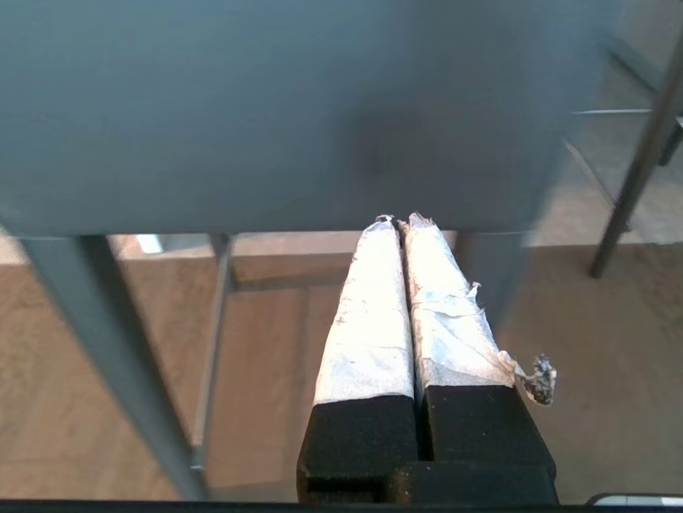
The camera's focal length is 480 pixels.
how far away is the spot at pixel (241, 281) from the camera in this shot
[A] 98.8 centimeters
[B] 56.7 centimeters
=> [A]
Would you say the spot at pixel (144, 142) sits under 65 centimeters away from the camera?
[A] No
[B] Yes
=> [B]
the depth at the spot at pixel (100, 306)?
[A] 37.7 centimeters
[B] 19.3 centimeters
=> [A]
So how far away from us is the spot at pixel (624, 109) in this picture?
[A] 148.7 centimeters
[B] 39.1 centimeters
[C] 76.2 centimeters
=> [A]
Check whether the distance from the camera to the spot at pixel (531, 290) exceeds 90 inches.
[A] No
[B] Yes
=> [A]
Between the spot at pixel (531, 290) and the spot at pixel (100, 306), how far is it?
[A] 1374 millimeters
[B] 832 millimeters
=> [B]
